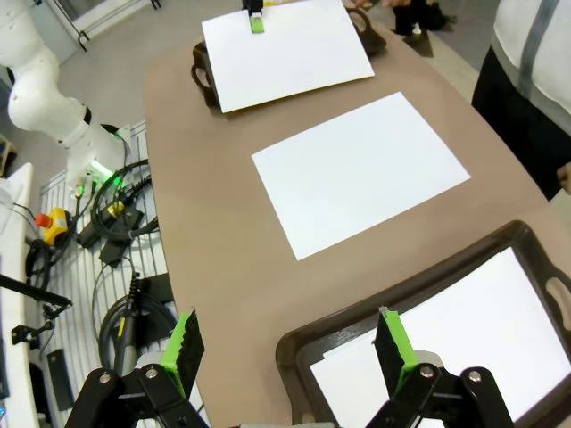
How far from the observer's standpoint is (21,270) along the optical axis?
676 mm

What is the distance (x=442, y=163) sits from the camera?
1.514 ft

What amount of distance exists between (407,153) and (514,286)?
10.28 inches

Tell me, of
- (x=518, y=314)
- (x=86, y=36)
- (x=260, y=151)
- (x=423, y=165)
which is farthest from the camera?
(x=86, y=36)

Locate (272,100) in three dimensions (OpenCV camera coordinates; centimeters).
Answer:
(-3.1, -23.8, 59.1)

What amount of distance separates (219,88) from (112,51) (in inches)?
128.13

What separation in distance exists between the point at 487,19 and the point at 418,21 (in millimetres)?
786

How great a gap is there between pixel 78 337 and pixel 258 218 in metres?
0.549

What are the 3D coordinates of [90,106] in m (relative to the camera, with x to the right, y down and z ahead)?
(-1.777, -1.052, 2.371)

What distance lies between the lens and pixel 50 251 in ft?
2.289

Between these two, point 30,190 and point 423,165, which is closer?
point 423,165

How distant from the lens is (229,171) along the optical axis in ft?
1.762

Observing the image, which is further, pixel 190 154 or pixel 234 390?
pixel 190 154

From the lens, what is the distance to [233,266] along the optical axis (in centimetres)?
46.2

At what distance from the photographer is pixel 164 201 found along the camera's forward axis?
0.543 meters

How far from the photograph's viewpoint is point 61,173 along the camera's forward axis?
86.7cm

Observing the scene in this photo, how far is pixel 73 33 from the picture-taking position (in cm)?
298.3

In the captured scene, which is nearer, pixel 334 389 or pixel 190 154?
pixel 334 389

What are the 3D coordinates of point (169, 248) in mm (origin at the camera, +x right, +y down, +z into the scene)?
(-193, 40, 499)

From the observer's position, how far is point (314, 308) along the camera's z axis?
1.353ft

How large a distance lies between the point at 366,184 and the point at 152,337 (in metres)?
0.496

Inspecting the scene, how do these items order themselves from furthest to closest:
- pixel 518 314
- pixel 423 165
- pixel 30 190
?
pixel 30 190 → pixel 423 165 → pixel 518 314

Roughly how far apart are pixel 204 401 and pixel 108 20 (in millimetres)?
4585
